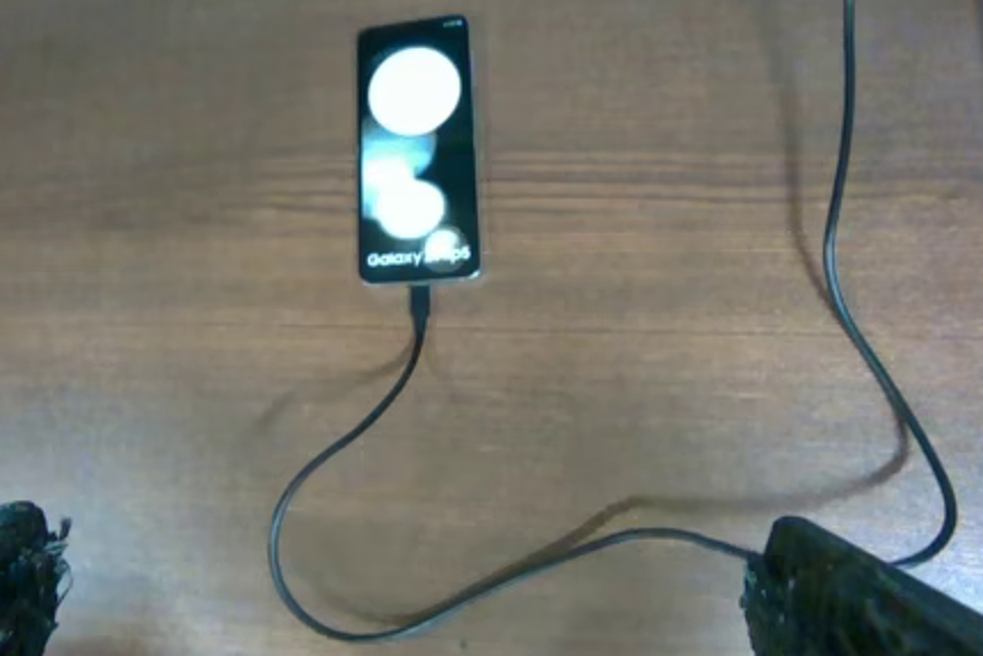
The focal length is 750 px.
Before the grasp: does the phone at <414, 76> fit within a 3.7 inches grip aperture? Yep.
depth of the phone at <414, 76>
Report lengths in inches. 17.9 inches.
